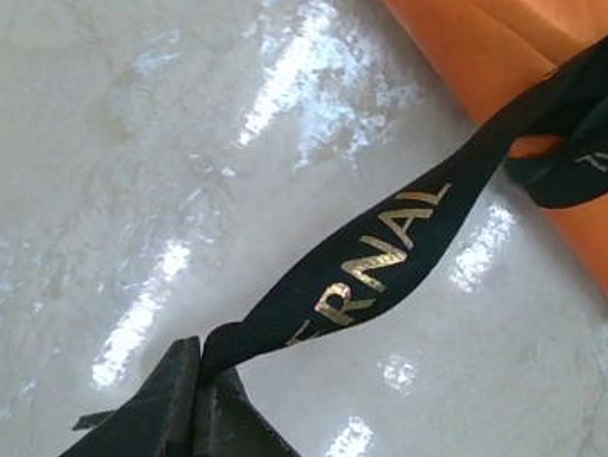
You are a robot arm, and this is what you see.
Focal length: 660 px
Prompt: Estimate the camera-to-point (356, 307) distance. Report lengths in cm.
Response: 11.7

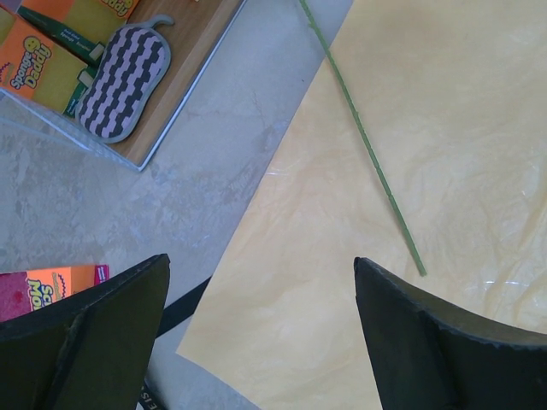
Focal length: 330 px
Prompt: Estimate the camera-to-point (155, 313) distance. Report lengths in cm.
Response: 13.1

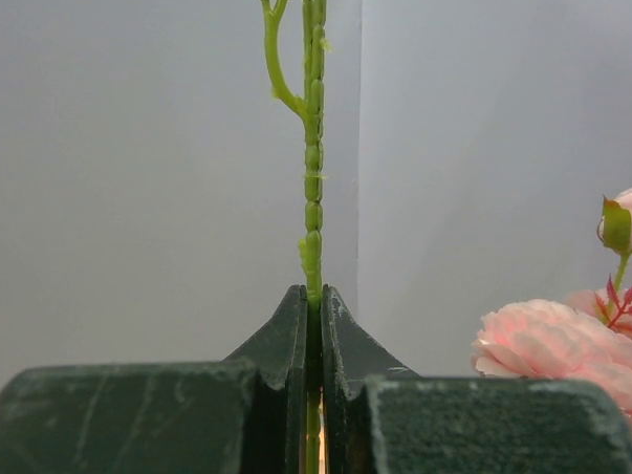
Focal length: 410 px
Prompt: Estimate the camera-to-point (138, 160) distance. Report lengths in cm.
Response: 46.3

